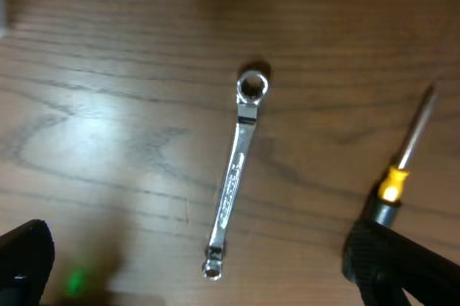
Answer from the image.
Question: The shiny metal wrench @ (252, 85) is on the left or the right of the end effector?
A) left B) right
Answer: B

Question: Self-check: in my camera frame, up or down to aim at the shiny metal wrench?
A) up B) down
Answer: A

Question: Quick check: fingertips to the shiny metal wrench, along the approach axis, how far?
A) 7 in B) 10 in C) 14 in D) 4 in
Answer: D

